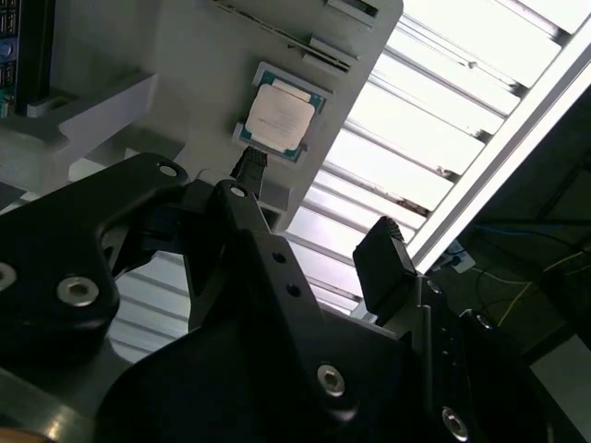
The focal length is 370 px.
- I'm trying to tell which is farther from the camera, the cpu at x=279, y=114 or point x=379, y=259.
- The cpu at x=279, y=114
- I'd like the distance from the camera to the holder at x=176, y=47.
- Approx. 25.8 centimeters
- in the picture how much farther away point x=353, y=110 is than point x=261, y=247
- Approx. 19.4 centimeters
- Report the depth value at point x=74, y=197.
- Approx. 8.0 centimeters
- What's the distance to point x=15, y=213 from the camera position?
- Approx. 6.9 centimeters
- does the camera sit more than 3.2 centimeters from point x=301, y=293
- Yes
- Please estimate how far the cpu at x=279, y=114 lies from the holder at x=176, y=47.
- Approx. 8.7 centimeters
